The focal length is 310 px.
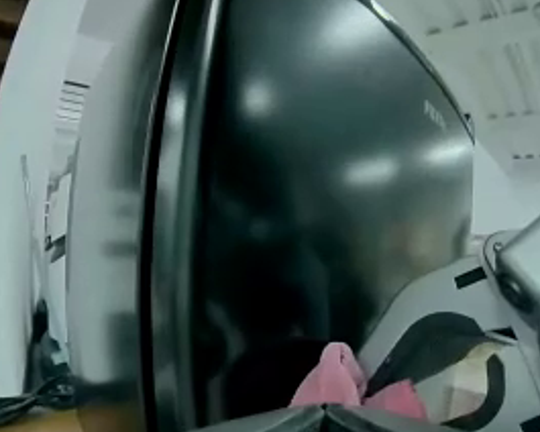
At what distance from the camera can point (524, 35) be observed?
169.3cm

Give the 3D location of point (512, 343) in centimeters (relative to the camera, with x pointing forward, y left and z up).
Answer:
(9.6, -10.0, -5.1)

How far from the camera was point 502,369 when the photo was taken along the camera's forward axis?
3.66 inches

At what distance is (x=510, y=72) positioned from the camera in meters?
2.45

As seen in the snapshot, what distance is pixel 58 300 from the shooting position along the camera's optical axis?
1.27 m

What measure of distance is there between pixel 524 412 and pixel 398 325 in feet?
0.24

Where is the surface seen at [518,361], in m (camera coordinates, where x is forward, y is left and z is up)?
(0.090, -0.098, -0.057)

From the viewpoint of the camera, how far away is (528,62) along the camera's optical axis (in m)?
2.20

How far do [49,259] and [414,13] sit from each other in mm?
2910

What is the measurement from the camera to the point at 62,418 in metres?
0.39

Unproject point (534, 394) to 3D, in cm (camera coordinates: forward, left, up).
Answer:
(7.9, -10.0, -6.7)

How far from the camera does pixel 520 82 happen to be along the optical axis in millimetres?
2540

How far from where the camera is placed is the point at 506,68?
2.41 meters

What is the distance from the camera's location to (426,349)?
0.15 meters
